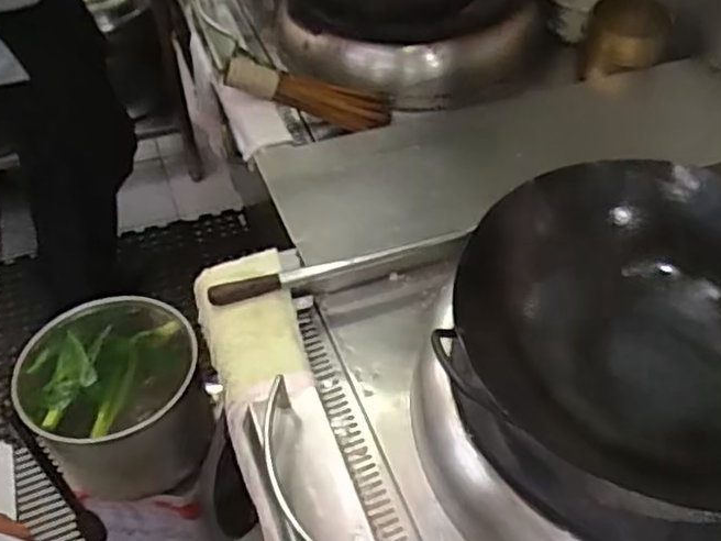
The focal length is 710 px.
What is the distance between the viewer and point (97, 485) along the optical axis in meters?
1.16

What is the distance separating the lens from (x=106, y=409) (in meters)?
1.08

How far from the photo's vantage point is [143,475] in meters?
1.16

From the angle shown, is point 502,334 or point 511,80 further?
point 511,80

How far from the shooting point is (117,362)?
1.13 metres

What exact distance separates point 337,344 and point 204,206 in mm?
1290

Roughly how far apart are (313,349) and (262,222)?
3.667ft

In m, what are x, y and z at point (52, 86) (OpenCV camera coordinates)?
(-0.576, -0.345, 1.363)

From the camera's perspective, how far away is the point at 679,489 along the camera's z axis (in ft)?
1.97

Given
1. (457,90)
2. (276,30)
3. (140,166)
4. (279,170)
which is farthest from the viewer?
(140,166)

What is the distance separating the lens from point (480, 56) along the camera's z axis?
1.26 m

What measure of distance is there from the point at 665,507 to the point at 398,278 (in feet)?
1.57

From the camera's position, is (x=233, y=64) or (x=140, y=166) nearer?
(x=233, y=64)

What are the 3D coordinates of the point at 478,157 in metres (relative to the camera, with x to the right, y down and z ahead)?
(0.186, -0.178, 1.111)

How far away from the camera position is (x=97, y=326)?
117.9 centimetres

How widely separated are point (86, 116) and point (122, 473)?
2.333 ft

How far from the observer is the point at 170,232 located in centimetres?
202.4

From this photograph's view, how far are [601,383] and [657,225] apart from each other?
20.8 centimetres

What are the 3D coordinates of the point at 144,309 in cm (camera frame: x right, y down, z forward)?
(-35.3, 6.4, 118.5)

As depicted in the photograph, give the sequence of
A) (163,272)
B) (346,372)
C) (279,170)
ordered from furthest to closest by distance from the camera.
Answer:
(163,272)
(279,170)
(346,372)

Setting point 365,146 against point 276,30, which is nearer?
point 365,146

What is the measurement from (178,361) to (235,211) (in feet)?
3.23

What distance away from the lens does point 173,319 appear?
1175 millimetres
